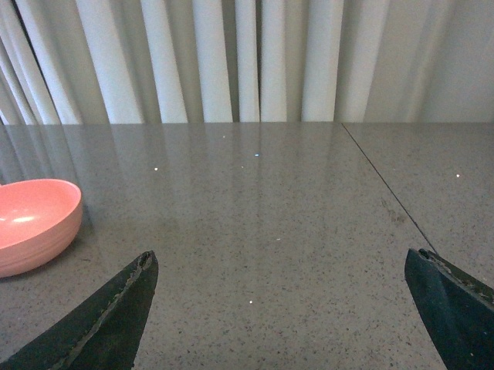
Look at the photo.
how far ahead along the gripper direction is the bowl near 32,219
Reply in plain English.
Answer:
The axial distance from the jaws to the bowl near 32,219 is 23.3 centimetres.
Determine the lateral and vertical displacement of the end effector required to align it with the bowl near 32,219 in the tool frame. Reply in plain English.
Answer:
In the gripper frame, pointing the fingers straight at the bowl near 32,219 calls for a shift of 27.8 centimetres to the left and 15.4 centimetres down.
